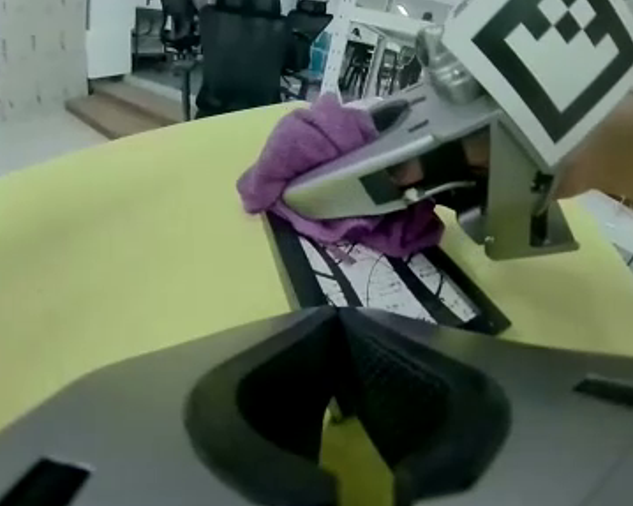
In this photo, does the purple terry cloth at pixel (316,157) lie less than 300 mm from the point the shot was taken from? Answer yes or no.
Yes.
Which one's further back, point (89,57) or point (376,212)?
Point (89,57).
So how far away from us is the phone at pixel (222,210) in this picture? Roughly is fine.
Not in this picture.
